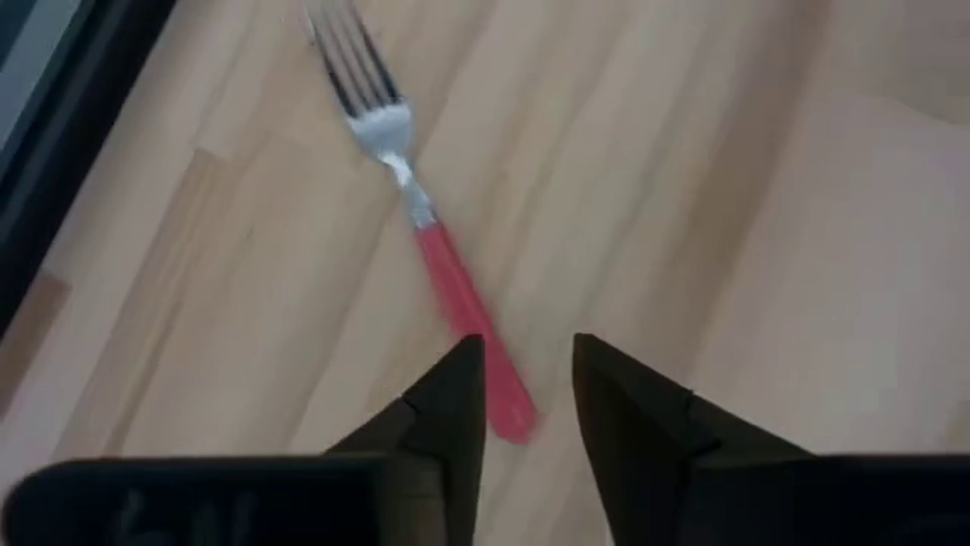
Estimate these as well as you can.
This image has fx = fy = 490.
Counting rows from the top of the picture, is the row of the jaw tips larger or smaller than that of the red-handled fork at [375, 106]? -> The row number is larger for the jaw tips.
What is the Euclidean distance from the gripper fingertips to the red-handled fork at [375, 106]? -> 5.6 inches from the fingertips.
